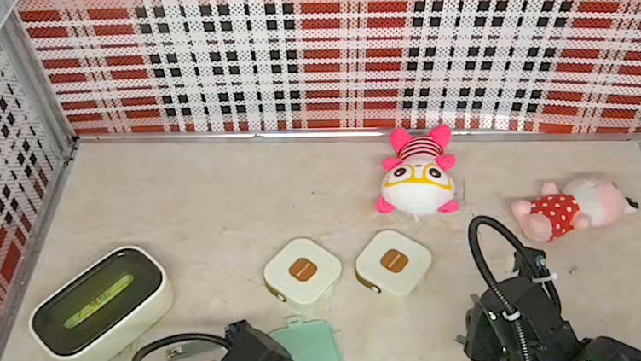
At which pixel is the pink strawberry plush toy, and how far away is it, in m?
(585, 202), 1.042 m
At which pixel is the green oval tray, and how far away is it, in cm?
(110, 305), 93.5 cm
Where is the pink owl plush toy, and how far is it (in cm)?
(418, 182), 107.3 cm
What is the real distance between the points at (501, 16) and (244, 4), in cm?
44.5
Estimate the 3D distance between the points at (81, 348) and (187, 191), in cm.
37.0
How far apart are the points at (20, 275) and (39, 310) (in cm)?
21.5
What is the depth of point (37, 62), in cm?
112.4
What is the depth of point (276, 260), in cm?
102.7
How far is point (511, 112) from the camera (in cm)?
126.6
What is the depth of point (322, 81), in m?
1.209
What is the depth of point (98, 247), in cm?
108.5
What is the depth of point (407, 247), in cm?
105.2
